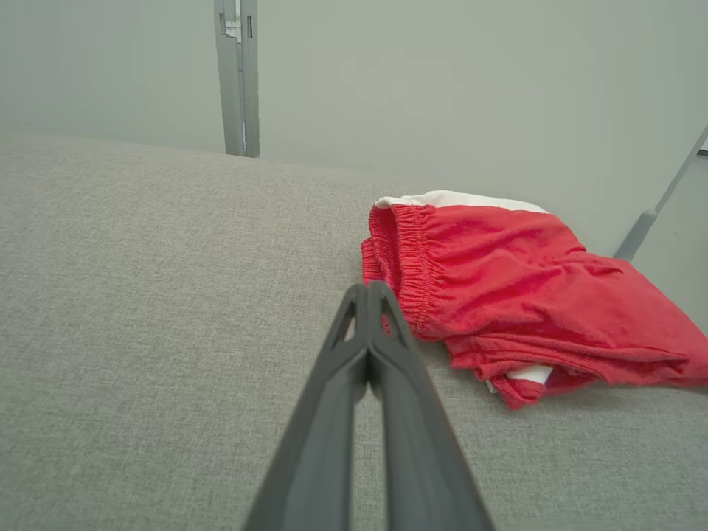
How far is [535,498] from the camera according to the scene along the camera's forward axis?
0.588ft

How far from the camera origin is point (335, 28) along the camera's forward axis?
65.7 centimetres

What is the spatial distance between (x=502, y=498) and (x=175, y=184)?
1.220 feet

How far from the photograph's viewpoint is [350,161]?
80.7cm

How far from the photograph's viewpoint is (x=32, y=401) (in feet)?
0.58

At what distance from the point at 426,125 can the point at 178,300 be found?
0.67 meters

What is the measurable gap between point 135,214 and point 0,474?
8.15 inches

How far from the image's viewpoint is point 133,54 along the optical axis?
0.67 m

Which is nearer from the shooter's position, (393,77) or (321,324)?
(321,324)

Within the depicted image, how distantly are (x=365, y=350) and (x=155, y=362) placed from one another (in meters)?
0.17

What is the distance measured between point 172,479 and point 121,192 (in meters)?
0.27

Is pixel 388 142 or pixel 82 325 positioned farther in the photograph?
pixel 388 142

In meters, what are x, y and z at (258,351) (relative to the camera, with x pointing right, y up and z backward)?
(-0.057, -0.052, -0.217)

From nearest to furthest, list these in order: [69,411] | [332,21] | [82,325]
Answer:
[69,411], [82,325], [332,21]

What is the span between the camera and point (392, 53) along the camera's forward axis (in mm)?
681

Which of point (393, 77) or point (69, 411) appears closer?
point (69, 411)

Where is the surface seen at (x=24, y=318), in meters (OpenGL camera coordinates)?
(-0.198, -0.032, -0.211)

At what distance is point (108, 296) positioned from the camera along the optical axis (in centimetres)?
23.2

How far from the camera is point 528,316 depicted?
20.3 centimetres

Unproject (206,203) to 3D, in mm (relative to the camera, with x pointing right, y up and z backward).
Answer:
(-138, 58, -337)

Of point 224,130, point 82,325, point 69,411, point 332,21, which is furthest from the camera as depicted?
point 224,130

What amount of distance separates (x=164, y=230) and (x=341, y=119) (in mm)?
555

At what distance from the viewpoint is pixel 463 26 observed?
0.66 metres
